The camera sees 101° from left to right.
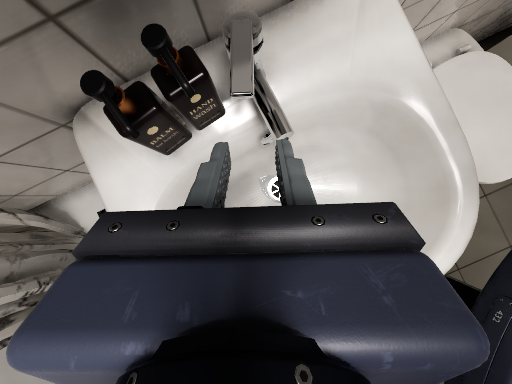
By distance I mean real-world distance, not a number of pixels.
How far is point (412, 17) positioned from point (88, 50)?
76.8 centimetres

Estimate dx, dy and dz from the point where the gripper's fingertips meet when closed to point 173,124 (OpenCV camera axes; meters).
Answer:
(-0.106, -0.058, 0.115)

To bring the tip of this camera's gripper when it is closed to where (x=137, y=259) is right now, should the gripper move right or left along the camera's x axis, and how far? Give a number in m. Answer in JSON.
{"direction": "left", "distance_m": 0.033}

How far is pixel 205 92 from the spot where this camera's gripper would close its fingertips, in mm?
146

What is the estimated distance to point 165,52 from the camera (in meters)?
0.184

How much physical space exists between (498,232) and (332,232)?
1.689 m

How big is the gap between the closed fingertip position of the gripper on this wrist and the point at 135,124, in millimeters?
158

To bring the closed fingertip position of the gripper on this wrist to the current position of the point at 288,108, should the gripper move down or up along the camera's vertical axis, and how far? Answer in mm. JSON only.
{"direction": "up", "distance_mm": 105}

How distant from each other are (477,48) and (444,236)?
89.6 centimetres

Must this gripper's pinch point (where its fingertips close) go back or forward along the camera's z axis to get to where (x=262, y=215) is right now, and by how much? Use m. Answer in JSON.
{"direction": "back", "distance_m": 0.086}

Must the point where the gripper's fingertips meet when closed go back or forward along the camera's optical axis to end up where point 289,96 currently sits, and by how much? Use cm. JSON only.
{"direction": "forward", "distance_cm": 18.1}

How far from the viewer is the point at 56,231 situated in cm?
55.6

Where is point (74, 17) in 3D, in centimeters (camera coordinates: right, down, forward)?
(-20.2, -19.5, 23.5)

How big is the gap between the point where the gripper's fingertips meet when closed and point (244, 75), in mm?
95

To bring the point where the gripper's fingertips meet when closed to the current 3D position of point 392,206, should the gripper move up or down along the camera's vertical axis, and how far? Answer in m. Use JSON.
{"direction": "down", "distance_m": 0.035}

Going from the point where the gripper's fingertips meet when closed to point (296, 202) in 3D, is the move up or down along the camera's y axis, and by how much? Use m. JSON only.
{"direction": "down", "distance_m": 0.035}

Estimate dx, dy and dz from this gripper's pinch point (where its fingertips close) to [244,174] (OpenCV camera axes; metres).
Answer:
(-0.022, -0.007, 0.290)

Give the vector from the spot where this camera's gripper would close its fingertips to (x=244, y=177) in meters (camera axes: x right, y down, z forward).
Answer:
(-0.022, -0.001, 0.291)

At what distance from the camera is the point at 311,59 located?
0.341m

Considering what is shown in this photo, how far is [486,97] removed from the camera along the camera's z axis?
2.368ft
